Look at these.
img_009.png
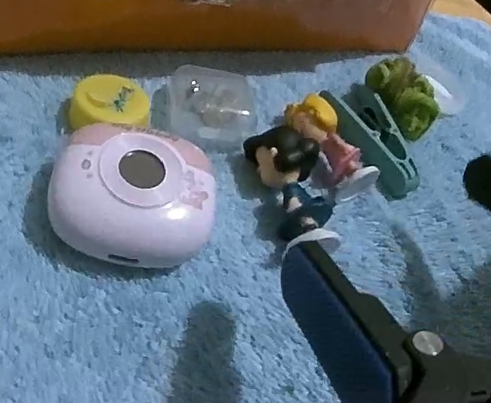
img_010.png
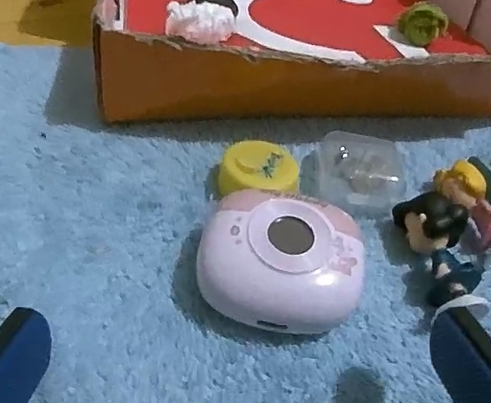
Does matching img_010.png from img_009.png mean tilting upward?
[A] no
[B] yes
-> B
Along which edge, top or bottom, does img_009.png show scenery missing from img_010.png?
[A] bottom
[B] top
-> A
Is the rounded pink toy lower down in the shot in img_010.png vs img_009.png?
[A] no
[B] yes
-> B
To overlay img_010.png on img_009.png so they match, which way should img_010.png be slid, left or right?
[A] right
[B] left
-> B
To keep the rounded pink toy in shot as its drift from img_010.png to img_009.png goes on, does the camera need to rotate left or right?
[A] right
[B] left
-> B
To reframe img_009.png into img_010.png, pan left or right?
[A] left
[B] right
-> A
